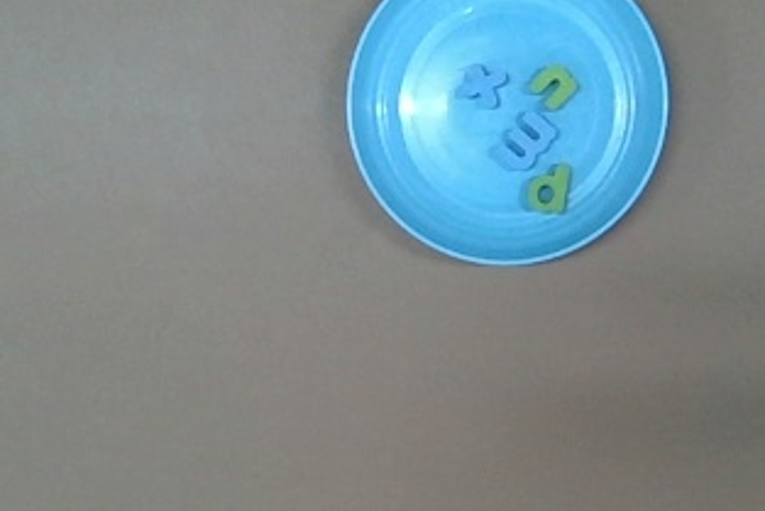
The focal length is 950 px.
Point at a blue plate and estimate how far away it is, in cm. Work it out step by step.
Position in the image: (389, 157)
Endpoints: (348, 103), (668, 103)
Span in pixels = 668 - 348 = 320 px
Real span ≈ 20.0 cm
Distance from the camera = focal length * real span / span in pixels = 950 * 20.0 / 320 = 59.4 cm
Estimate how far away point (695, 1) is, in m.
0.602
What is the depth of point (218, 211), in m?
0.628
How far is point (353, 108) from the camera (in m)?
0.593
